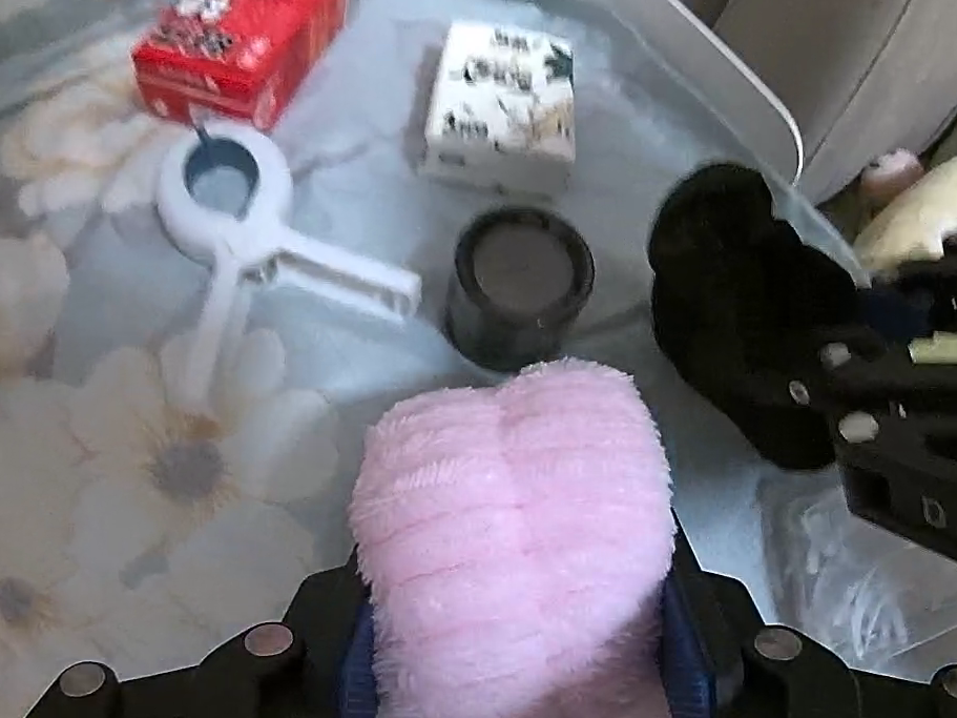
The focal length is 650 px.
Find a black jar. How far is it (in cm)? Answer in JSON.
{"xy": [523, 288], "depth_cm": 17.8}
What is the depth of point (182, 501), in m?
0.154
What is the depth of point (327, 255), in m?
0.183
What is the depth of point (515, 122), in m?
0.206
